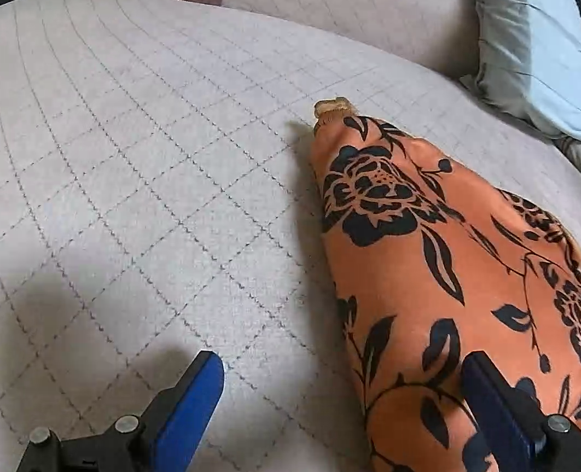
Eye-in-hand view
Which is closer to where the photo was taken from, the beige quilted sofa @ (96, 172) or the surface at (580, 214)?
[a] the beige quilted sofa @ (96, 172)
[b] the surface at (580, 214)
a
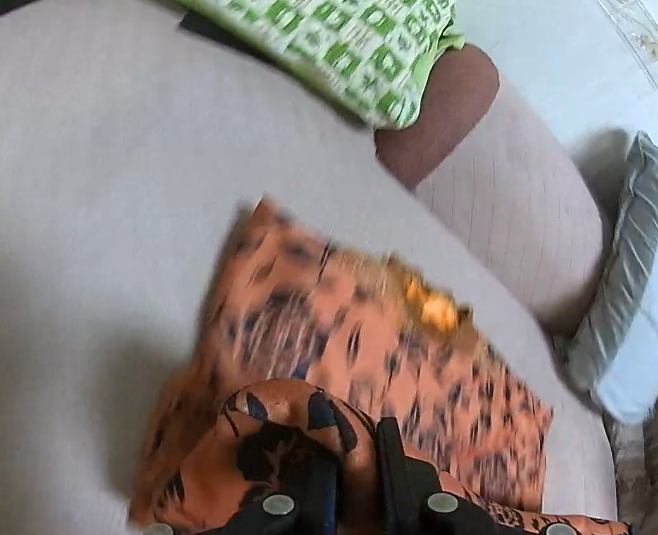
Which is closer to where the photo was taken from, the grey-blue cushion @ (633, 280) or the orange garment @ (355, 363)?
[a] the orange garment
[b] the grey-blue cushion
a
